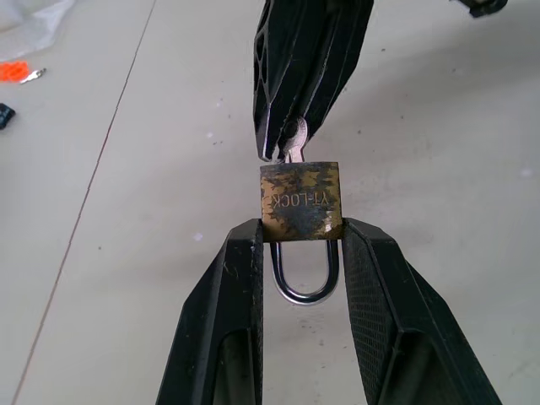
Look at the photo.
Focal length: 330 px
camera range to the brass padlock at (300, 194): 0.096 metres
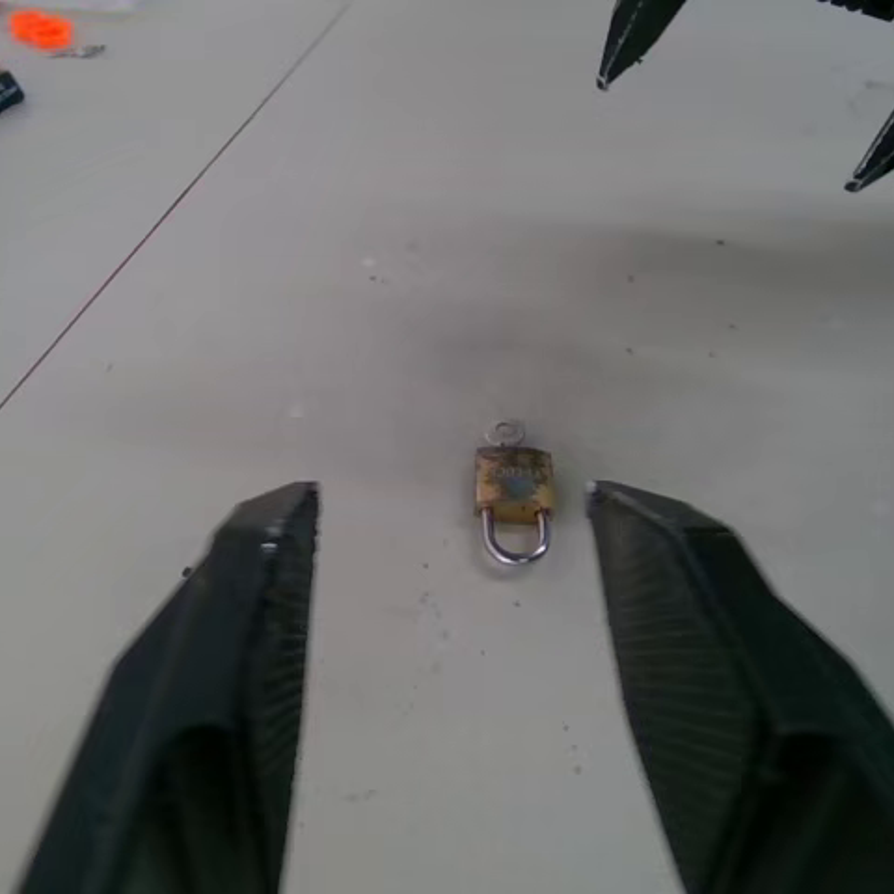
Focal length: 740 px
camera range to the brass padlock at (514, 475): 0.223 metres
